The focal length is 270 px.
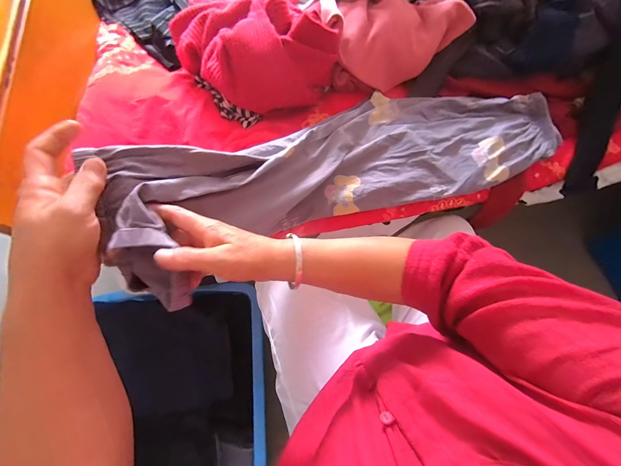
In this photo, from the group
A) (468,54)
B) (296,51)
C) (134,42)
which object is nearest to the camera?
(296,51)

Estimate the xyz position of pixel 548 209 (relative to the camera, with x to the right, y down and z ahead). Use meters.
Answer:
(0.877, -0.085, 0.991)

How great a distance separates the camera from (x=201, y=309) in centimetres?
59.9

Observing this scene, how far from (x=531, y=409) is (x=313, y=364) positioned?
33.5cm

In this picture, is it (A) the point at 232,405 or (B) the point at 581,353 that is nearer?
(B) the point at 581,353

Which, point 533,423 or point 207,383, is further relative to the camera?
point 207,383

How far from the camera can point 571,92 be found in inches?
22.63

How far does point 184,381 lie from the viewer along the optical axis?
56.2 cm

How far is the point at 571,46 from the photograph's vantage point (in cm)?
54.3

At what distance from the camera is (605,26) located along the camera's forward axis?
521mm

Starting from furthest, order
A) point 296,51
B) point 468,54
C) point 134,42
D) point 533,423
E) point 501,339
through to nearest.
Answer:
1. point 134,42
2. point 468,54
3. point 296,51
4. point 501,339
5. point 533,423

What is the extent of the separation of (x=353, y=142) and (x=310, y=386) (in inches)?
18.21

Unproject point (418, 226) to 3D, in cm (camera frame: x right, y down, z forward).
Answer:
(24.9, -1.6, 62.2)

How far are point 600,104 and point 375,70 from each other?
1.534 feet

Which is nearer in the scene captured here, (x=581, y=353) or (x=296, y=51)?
(x=581, y=353)

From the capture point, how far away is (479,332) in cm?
24.4

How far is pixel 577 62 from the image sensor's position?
1.809ft

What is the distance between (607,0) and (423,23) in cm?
33.1

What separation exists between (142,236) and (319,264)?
0.168 m

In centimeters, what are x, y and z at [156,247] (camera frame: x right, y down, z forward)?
(-14.0, 1.3, 24.5)

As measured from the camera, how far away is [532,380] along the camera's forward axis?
204 millimetres

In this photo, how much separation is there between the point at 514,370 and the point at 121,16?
3.507 feet

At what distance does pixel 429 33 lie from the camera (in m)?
0.545
